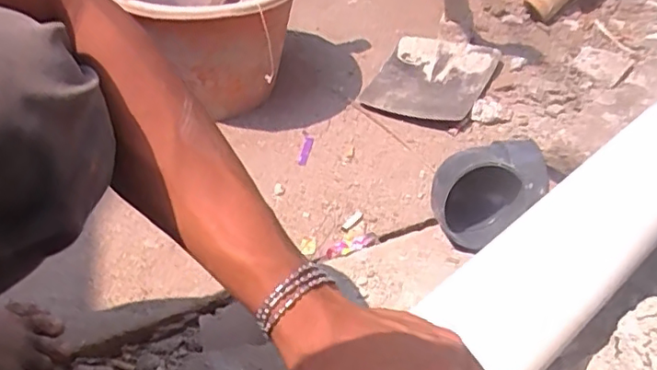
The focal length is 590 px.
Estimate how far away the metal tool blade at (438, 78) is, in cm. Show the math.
Opposite edges: (357, 99), (501, 53)
Real size ≈ 23.5 cm
Size in pixels = √((501 − 357)² + (99 − 53)²) = 151 px
Distance from the camera = focal length × real size ÷ size in pixels = 590 × 23.5 ÷ 151 = 91.8 cm
